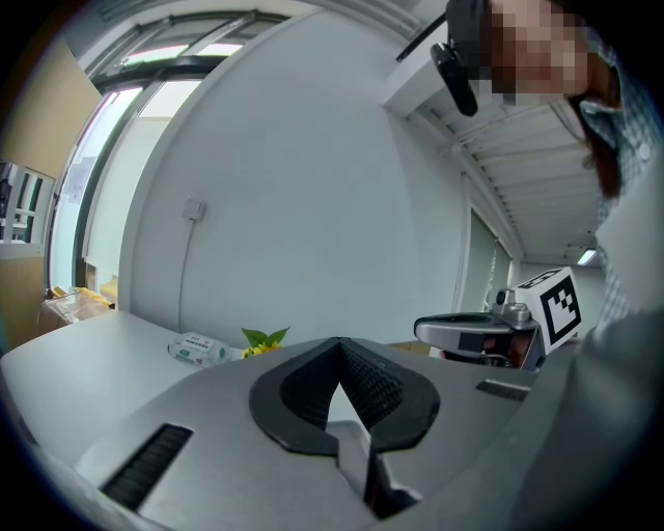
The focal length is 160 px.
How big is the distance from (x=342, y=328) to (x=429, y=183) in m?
1.22

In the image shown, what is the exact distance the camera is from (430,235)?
3.404 ft

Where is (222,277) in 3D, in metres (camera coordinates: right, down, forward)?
(-0.469, 0.060, 0.577)

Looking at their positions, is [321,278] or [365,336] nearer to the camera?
[321,278]

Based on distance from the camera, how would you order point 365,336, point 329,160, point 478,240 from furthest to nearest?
point 478,240 > point 365,336 > point 329,160

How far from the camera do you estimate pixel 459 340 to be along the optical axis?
128 mm

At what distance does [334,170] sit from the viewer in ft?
2.42

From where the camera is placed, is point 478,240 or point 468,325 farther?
point 478,240

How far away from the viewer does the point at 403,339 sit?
980 millimetres

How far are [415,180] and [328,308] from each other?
1.04m

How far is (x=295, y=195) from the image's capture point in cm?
67.4

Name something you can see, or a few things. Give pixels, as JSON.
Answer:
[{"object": "window", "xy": [109, 175]}]

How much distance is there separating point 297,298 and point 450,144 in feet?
5.77

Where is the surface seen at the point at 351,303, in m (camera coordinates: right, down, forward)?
(0.091, 0.213, 0.808)

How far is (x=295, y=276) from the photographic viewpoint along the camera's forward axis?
694 mm

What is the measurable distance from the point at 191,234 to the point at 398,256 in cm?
107.8

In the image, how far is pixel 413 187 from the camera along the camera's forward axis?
95.9 centimetres

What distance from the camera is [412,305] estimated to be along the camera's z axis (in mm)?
993
